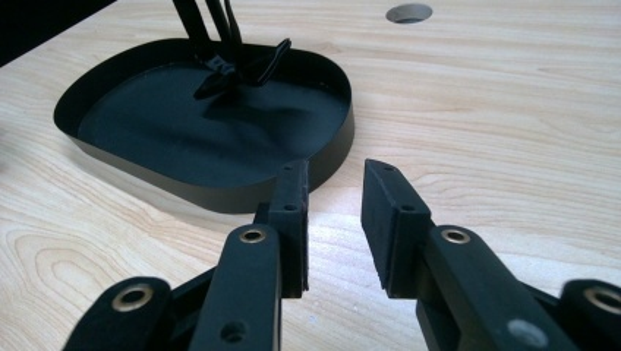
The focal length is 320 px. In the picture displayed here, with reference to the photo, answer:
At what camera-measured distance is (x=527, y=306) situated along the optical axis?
0.05 m

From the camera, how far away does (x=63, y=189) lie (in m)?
0.27

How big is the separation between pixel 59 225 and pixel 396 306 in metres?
0.25

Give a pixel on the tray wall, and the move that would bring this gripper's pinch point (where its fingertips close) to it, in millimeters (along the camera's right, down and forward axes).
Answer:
[220,193], offset (-64, 5, 82)

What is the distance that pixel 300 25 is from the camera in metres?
0.38

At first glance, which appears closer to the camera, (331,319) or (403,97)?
(331,319)

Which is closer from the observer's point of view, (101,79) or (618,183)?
(618,183)

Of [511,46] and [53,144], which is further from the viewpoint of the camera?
[53,144]

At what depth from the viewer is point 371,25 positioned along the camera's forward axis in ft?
1.14

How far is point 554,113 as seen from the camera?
0.22 meters

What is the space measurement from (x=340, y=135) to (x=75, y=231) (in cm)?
20.4

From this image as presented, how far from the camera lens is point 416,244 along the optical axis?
0.247ft

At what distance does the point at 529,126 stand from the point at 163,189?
0.26 metres

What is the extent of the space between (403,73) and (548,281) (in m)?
0.19

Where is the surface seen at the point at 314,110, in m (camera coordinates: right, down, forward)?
(0.004, -0.054, 0.267)

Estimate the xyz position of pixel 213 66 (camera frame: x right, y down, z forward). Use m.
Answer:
(-0.081, -0.091, 0.266)

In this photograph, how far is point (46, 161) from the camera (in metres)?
0.30

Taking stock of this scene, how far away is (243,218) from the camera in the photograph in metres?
0.21
